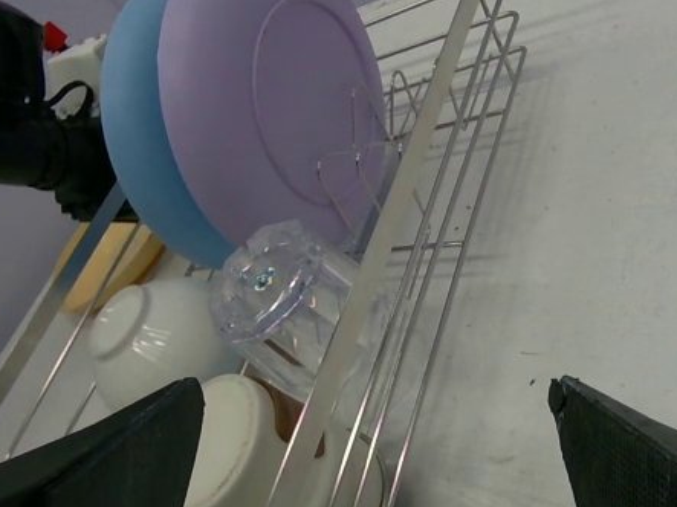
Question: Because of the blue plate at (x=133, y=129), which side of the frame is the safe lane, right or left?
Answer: right

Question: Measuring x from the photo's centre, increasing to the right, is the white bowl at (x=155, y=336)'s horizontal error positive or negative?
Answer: negative

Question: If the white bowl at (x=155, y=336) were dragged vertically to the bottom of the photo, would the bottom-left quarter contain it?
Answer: yes

